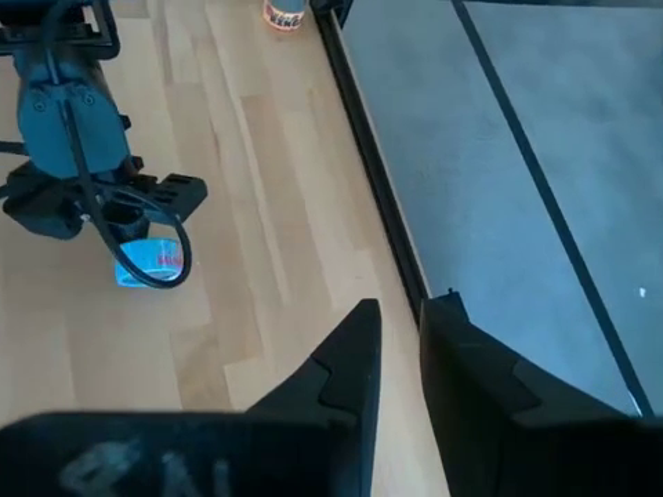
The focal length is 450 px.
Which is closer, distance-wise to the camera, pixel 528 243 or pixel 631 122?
pixel 528 243

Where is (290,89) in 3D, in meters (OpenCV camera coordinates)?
(-0.058, -0.227, 0.638)

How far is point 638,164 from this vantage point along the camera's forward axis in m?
2.133

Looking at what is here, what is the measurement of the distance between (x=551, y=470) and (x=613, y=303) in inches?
82.38

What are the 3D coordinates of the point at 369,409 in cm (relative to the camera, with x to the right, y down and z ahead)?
(0.6, 2.5, 7.1)

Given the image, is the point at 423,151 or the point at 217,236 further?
the point at 423,151

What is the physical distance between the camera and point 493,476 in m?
0.061

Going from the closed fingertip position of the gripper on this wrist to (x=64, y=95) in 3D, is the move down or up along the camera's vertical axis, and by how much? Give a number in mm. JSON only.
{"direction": "up", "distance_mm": 116}

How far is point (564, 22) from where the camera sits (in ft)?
7.736

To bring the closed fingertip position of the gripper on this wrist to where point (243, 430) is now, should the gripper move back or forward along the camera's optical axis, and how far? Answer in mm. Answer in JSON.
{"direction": "back", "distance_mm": 75}

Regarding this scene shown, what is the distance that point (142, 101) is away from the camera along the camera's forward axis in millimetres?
568

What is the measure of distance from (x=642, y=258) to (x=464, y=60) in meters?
1.205

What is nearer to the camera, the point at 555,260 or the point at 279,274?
the point at 279,274

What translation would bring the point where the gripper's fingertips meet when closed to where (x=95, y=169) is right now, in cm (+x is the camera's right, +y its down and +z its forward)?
(-18.5, -7.5, 21.9)

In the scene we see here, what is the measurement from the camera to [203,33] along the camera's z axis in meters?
0.628

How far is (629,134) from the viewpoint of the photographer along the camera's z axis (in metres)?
2.190

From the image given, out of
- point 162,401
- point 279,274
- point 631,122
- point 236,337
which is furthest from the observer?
point 631,122

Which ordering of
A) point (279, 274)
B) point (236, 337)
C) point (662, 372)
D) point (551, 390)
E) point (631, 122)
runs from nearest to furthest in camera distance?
point (551, 390) < point (236, 337) < point (279, 274) < point (662, 372) < point (631, 122)

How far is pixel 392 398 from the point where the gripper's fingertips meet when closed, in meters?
0.453

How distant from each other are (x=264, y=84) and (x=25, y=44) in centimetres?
35.4

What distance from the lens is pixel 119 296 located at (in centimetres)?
48.4

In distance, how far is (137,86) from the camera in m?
0.573

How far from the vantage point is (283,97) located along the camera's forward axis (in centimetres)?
63.0

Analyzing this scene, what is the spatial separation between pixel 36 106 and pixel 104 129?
0.130ft

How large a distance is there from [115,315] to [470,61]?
6.611ft

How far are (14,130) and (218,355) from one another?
1.124 feet

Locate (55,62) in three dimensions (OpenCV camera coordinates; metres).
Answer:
(-0.177, -0.119, 0.291)
